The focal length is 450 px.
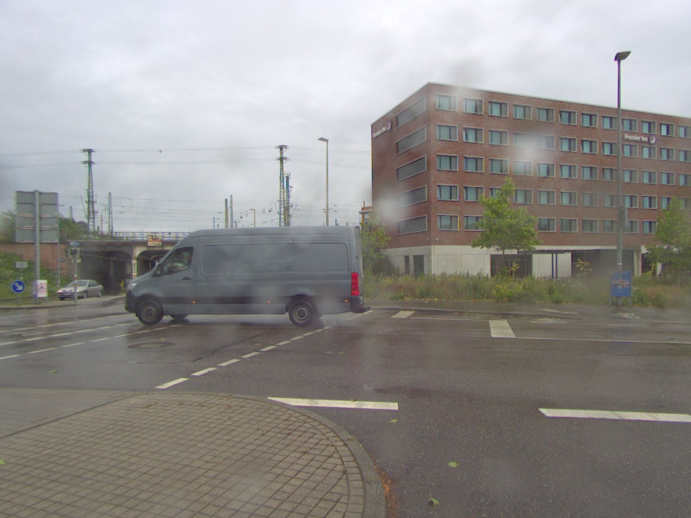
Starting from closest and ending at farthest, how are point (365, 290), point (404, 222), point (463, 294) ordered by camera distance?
point (365, 290)
point (463, 294)
point (404, 222)

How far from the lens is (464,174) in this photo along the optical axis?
48.2 metres

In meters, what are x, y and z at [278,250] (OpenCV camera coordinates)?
(-1.80, -0.23, 12.07)

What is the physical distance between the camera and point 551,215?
5233cm

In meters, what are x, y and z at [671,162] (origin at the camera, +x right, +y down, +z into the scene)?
(42.07, -11.91, 59.58)

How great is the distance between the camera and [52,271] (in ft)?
155

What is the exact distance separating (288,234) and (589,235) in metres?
52.4

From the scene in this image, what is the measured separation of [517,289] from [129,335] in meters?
14.6

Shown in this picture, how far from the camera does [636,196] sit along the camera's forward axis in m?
57.3

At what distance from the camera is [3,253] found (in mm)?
45121

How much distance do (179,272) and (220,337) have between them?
2078 mm

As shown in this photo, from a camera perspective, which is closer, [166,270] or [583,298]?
[166,270]

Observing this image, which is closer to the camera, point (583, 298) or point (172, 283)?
point (172, 283)

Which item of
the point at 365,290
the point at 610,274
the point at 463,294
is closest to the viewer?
the point at 365,290

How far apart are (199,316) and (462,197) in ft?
132

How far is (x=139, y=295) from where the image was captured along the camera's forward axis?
12.3 meters

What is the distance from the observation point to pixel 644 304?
16.4 meters

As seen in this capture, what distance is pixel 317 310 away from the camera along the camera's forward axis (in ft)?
38.9

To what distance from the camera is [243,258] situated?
477 inches

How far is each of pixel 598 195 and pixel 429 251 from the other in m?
24.1

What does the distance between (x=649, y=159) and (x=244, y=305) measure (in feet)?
207

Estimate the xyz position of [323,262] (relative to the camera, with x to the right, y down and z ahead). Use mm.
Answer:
(-578, 101, 11889)

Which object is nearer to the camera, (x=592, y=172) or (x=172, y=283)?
(x=172, y=283)
